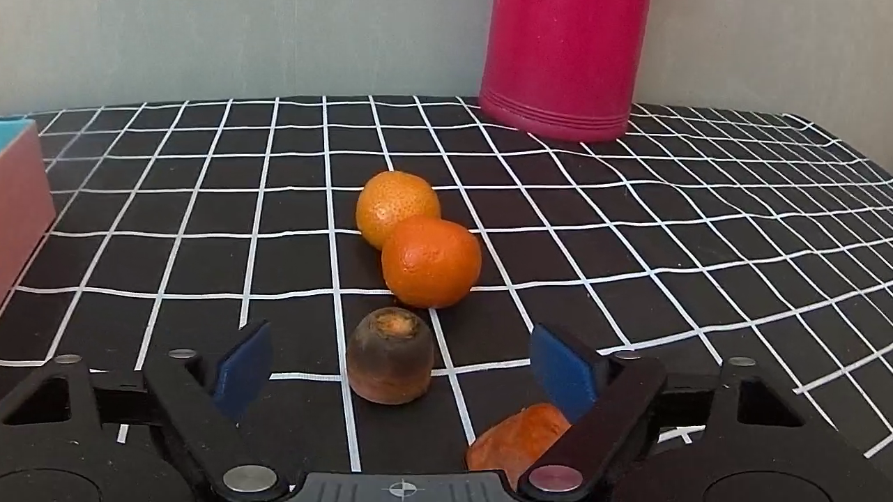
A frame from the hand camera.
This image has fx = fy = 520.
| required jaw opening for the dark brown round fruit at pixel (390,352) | 0.028m |
